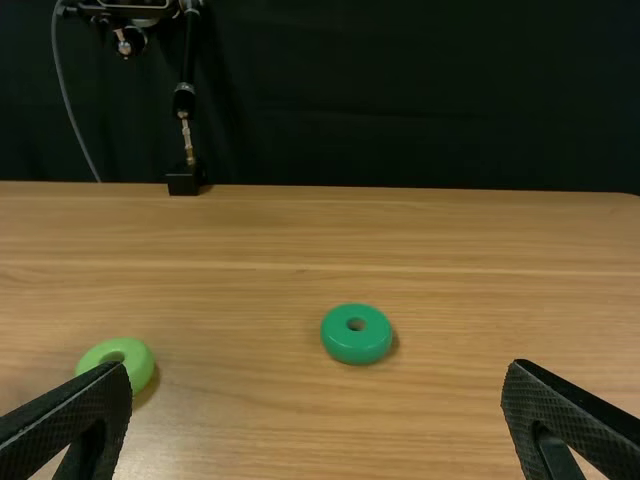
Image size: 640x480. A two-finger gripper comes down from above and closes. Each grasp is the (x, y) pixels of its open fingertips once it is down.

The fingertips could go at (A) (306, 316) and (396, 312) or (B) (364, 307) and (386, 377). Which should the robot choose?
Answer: B

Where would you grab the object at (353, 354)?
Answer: [[308, 335], [404, 344]]

